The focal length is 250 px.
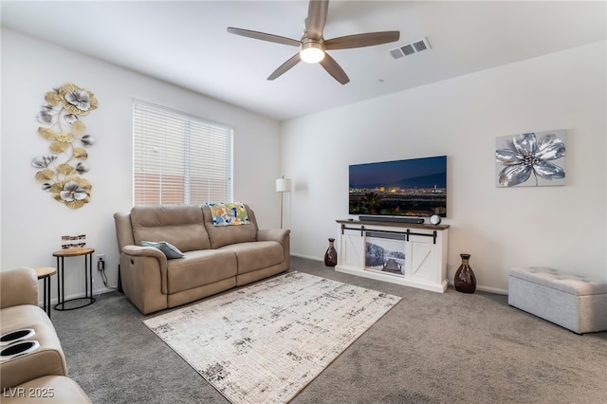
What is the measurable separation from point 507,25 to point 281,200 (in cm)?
421

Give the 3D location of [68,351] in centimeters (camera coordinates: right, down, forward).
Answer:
(-175, 111, 187)

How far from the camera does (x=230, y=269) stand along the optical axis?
121 inches

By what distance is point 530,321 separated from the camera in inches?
93.5

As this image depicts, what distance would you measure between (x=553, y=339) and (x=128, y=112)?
5090 mm

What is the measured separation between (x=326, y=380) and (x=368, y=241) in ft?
8.11

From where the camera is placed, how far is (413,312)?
2568mm

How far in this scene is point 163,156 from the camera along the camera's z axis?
146 inches

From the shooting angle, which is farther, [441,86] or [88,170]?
[441,86]

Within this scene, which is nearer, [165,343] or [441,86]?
[165,343]

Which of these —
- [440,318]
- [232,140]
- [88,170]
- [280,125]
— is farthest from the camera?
[280,125]

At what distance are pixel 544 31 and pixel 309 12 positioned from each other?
242 centimetres

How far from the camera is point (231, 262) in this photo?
308 cm

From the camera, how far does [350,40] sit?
6.89 feet

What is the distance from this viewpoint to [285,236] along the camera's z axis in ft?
12.7

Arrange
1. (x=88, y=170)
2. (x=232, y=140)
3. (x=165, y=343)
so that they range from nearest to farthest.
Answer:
(x=165, y=343) → (x=88, y=170) → (x=232, y=140)

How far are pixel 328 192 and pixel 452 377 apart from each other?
3.40 meters

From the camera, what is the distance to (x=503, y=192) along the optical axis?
311 cm

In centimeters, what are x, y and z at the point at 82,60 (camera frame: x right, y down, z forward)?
(-258, -166, 294)

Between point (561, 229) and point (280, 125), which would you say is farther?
point (280, 125)

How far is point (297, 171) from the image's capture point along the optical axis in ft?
17.1

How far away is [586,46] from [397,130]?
205 centimetres

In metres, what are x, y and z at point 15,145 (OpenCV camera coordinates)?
(-2.91, -0.57, 2.54)
